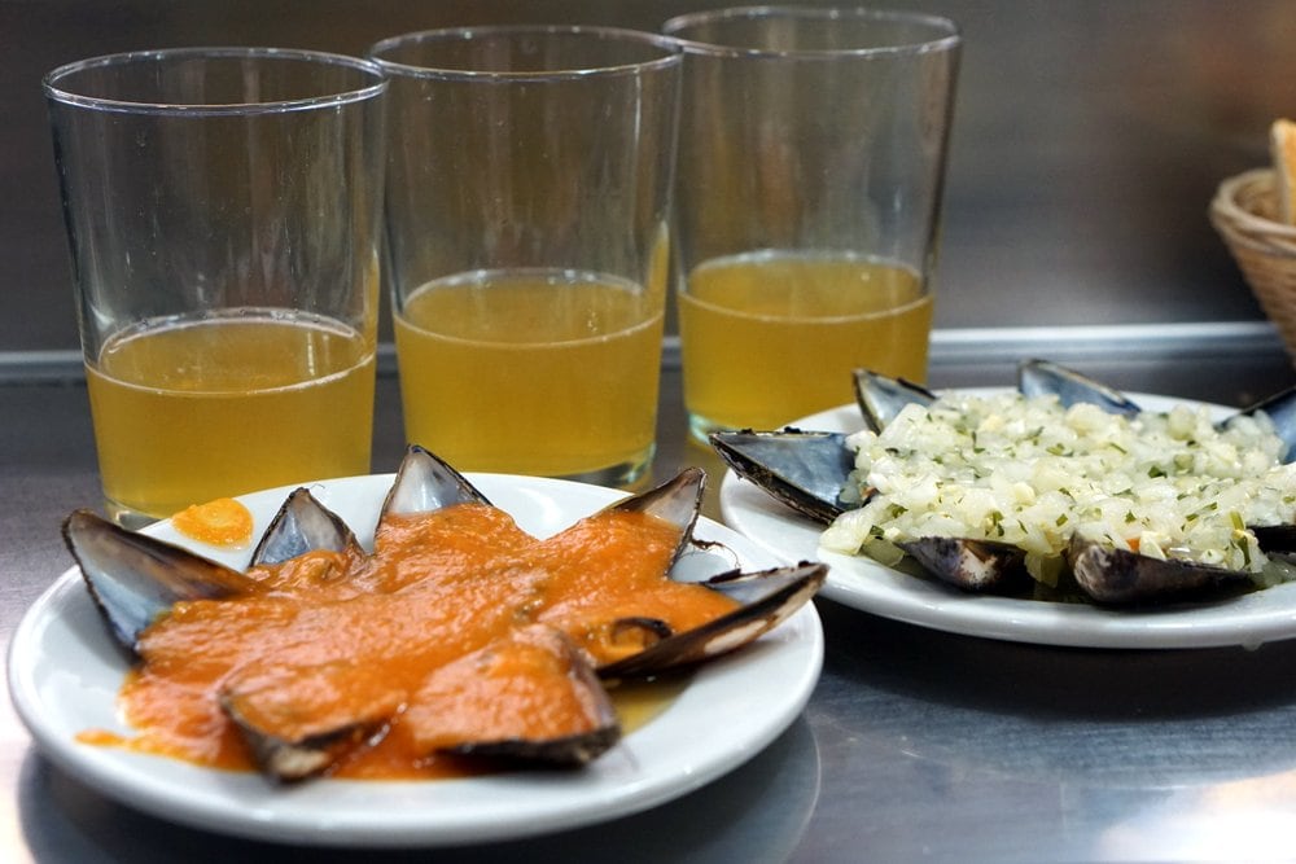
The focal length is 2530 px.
- Actual length of the seafood dish at column 417, row 628, please. Measure in cm.
- 15.5 cm
- Actual length of the glass of beer at column 223, row 266, please. Measure in cm.
- 11.8 cm
- Actual length of the glass rim at column 215, row 108, please. Measure in cm.
- 8.9 cm
- What's the actual width across the glass of beer at column 223, row 266? Measure in cm.
- 8.0 cm
